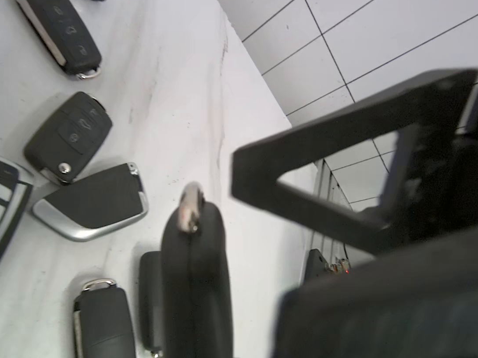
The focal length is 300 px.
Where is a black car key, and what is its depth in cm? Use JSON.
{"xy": [47, 8], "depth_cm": 19.6}
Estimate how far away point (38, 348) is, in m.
0.159
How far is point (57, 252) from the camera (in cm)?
17.7
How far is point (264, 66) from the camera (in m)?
0.490
